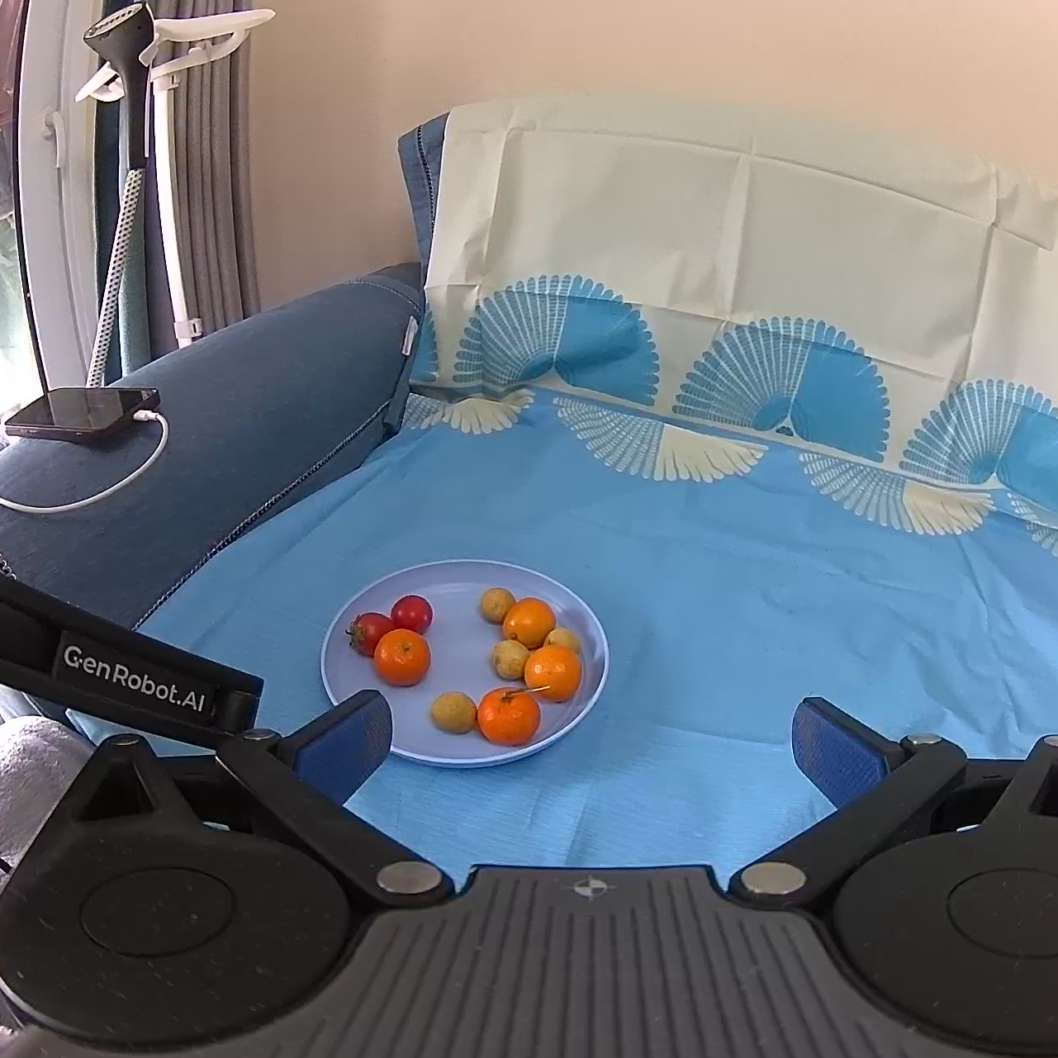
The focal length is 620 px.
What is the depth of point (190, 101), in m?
0.639
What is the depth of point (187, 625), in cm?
38.4
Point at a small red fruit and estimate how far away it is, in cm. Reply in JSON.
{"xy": [414, 613], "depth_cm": 43.2}
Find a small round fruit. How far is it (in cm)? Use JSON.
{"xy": [400, 654], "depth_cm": 38.8}
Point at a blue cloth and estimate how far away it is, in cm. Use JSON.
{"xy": [739, 594], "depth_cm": 51.4}
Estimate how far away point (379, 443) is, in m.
0.718
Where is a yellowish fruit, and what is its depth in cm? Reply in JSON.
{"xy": [510, 654], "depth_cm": 40.9}
